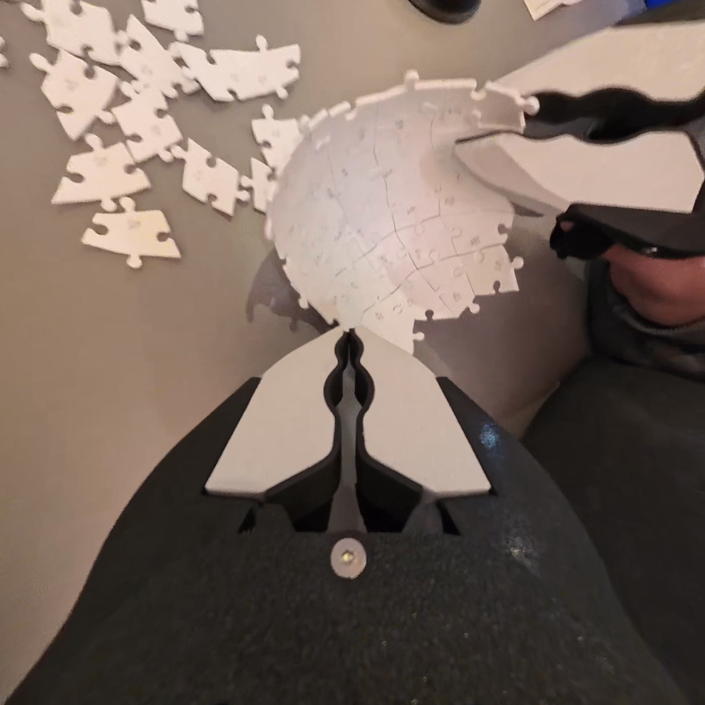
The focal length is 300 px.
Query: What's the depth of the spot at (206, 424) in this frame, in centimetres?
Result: 7.8
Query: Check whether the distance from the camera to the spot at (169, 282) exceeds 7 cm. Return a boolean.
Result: True
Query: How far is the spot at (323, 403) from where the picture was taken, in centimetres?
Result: 8.5
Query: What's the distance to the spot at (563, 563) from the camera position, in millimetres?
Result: 52
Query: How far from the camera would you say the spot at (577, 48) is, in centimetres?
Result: 11.3
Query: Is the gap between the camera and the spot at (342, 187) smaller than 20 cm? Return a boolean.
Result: True
